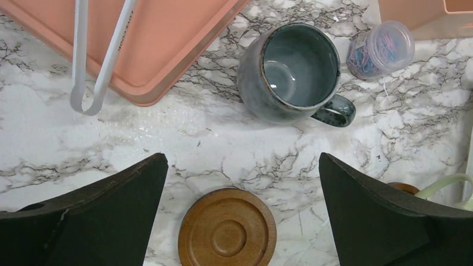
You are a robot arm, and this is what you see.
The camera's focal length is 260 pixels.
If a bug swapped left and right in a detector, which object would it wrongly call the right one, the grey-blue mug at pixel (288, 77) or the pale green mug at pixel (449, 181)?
the grey-blue mug
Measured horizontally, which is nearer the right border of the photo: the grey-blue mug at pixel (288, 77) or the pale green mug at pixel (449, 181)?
the pale green mug
